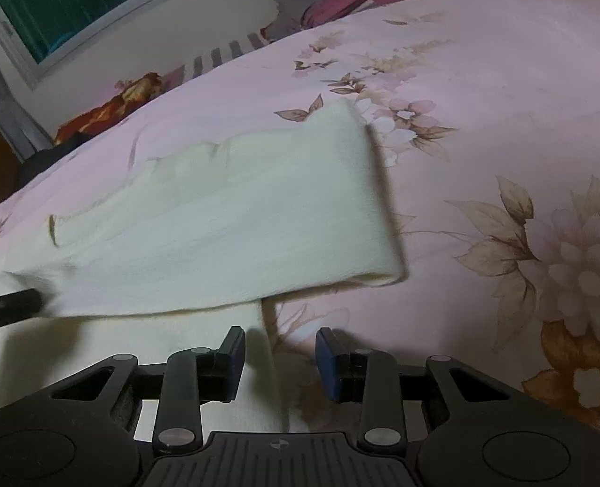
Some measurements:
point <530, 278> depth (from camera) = 14 cm
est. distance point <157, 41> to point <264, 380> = 190 cm
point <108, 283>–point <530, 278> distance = 27 cm
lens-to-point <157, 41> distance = 150 cm
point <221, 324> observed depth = 18 cm
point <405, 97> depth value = 27 cm
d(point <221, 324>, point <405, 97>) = 23 cm
